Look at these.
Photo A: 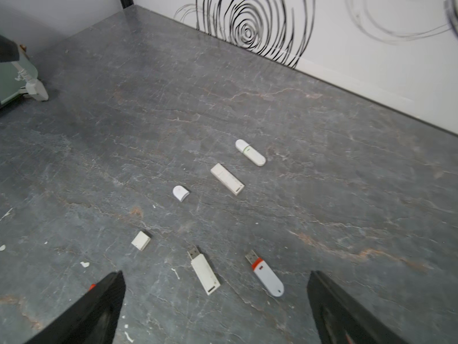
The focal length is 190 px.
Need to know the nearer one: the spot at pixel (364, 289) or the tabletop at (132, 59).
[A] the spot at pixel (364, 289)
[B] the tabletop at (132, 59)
A
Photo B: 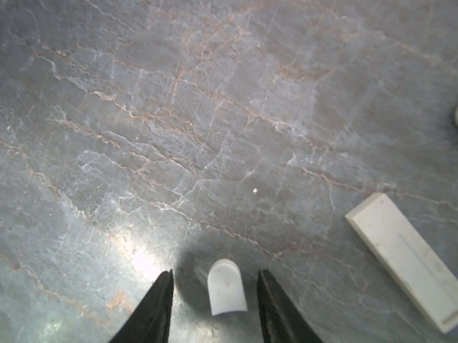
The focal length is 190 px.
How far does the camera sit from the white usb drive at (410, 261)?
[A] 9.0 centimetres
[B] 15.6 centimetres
A
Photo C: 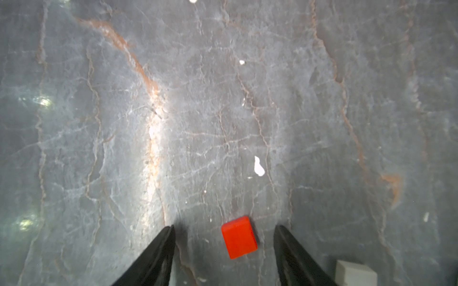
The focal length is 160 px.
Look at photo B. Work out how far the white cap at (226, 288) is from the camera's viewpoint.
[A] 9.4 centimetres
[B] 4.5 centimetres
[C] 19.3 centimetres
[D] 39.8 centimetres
A
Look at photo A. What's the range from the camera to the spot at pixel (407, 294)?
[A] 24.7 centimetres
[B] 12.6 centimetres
A
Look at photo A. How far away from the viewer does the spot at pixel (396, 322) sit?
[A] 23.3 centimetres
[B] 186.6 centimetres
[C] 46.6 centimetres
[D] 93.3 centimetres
A
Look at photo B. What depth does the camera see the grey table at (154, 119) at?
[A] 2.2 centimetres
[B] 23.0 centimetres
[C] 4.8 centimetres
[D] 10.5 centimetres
D
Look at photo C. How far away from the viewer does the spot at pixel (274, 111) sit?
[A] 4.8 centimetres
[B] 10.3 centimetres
B
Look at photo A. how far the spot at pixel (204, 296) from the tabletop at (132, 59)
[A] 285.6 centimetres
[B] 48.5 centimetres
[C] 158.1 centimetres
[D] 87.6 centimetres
B
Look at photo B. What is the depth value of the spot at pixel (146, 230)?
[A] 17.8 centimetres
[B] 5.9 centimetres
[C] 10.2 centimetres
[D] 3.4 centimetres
C
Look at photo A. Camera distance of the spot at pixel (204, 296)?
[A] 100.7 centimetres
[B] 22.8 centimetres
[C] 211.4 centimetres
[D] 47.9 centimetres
B
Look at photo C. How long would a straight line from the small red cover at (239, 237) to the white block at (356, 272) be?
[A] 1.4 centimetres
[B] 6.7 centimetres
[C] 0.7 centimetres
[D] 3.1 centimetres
B
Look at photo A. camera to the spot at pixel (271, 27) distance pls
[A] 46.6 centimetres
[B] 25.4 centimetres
A
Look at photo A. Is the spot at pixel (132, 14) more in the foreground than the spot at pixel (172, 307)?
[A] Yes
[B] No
B
